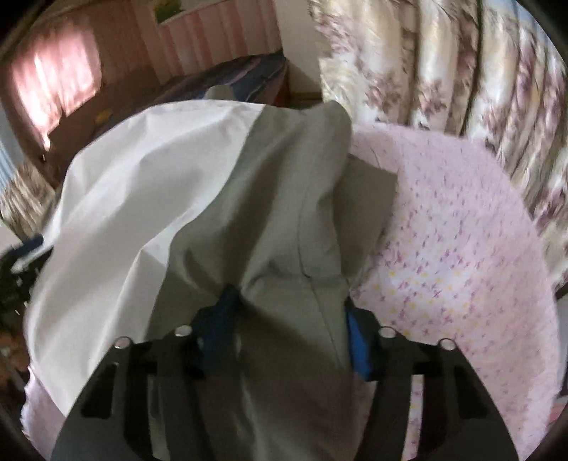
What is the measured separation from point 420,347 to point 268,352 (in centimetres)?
7.1

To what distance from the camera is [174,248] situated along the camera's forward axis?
0.415 feet

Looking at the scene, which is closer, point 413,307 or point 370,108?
point 413,307

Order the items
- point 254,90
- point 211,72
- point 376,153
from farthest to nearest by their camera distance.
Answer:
point 211,72 > point 254,90 > point 376,153

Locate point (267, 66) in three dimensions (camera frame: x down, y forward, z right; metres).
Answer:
(-1.437, 1.474, -0.147)

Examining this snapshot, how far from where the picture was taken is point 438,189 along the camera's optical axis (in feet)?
0.54

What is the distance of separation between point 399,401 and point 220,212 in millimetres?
131

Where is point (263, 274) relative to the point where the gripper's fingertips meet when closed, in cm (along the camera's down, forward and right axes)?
(-1.4, -1.0, -1.3)

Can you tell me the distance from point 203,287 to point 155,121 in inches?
7.60

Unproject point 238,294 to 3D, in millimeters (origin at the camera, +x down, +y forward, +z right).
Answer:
(34, 116, -26)

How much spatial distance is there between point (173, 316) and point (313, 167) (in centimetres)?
12.6

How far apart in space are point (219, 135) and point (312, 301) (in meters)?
0.15

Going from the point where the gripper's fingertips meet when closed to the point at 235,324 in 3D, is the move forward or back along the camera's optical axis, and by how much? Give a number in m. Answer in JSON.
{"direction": "back", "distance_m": 0.024}

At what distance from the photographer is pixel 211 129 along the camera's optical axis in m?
0.16

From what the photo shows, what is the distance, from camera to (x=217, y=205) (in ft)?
0.45

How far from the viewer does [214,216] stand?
0.434 feet

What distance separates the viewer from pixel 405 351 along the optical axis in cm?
6.1

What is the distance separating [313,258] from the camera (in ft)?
0.37

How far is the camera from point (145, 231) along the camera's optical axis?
0.14 meters

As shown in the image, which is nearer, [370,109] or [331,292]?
[331,292]

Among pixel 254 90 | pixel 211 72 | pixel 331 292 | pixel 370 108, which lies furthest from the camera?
pixel 211 72

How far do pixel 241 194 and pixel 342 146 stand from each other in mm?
76

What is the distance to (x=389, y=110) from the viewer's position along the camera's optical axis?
22.8 centimetres

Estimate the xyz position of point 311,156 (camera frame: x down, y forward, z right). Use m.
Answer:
(-0.050, 0.136, 0.017)

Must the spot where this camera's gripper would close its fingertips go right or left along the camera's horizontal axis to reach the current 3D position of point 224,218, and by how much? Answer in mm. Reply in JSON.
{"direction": "left", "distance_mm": 37}

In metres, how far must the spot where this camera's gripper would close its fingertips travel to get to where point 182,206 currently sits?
0.10

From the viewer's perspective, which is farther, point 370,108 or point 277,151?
point 370,108
